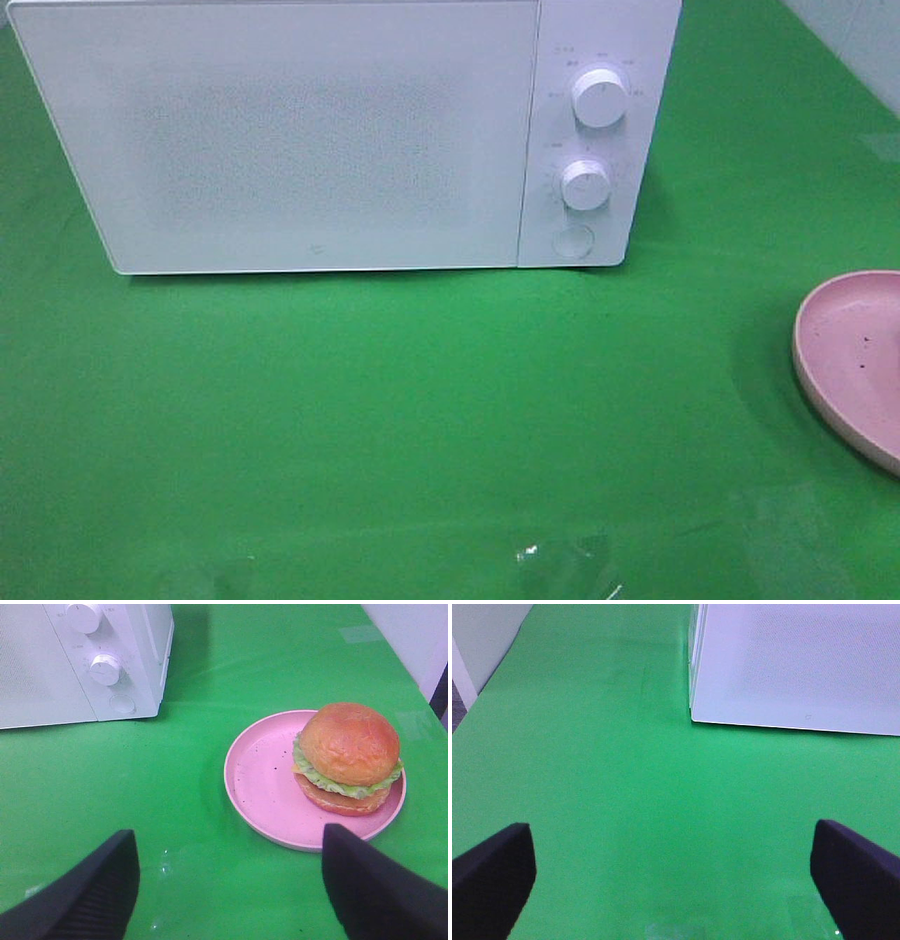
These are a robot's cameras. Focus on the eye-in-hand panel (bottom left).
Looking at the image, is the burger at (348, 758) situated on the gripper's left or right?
right

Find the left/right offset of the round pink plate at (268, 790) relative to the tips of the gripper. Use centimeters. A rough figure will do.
right by 6 centimeters

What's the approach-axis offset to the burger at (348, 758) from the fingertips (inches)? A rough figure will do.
8 inches

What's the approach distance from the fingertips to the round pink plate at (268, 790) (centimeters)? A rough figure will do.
28 centimeters

